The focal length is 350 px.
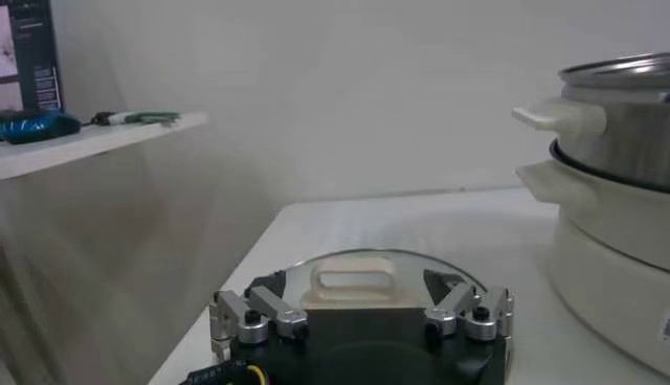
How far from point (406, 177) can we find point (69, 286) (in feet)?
3.058

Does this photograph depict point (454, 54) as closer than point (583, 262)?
No

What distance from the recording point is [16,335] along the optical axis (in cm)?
99.6

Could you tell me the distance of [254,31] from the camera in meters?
0.625

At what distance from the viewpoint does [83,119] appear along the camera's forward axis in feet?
2.421

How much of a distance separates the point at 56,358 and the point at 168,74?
959 millimetres

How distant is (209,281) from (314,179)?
0.383 metres

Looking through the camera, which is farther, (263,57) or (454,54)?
(263,57)

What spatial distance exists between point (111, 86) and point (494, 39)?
29.26 inches

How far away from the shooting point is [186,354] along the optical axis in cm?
34.5

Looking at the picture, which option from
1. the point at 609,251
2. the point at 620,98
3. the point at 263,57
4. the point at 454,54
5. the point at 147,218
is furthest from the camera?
the point at 147,218

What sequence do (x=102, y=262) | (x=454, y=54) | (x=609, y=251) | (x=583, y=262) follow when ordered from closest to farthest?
(x=609, y=251)
(x=583, y=262)
(x=454, y=54)
(x=102, y=262)

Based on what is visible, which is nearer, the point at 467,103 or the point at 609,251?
the point at 609,251

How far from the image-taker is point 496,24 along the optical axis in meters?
0.562

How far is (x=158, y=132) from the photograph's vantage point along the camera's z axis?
1.517ft

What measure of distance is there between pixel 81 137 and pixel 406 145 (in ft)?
1.646

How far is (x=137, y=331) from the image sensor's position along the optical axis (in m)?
0.935

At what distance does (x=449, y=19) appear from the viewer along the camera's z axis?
570 millimetres

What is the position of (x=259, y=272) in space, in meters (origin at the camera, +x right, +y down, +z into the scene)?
(-0.109, 0.105, 0.472)

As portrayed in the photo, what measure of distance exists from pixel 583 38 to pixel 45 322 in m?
1.452

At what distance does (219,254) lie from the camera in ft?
2.640

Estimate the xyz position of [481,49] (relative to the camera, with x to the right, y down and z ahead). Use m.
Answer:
(0.242, -0.247, 0.578)

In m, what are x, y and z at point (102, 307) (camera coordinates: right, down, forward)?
(-0.642, 0.302, 0.924)
